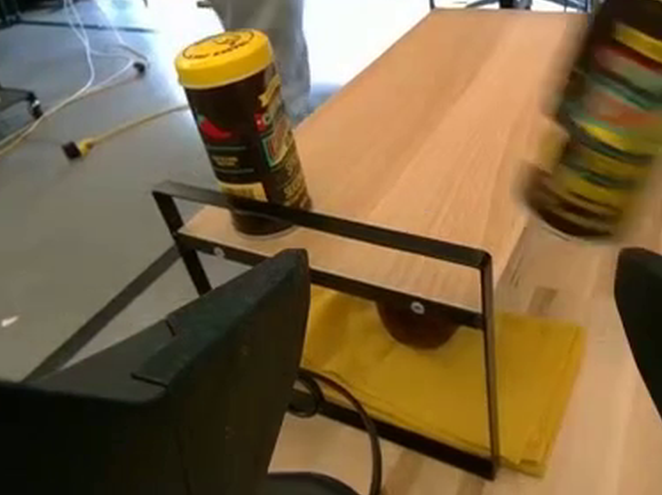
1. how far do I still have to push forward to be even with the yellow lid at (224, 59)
183 mm
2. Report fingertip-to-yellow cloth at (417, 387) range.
319 mm
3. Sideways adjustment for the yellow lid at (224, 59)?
left 96 mm
